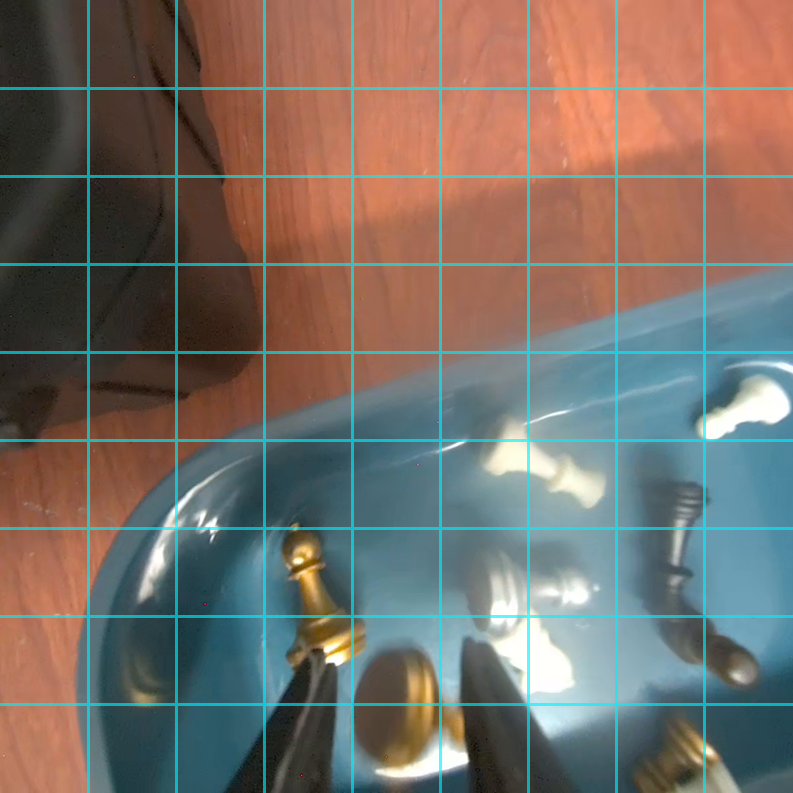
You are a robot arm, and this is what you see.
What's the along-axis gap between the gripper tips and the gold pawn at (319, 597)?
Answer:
3.8 cm
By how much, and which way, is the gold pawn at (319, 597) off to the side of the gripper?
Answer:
Left 2.7 cm
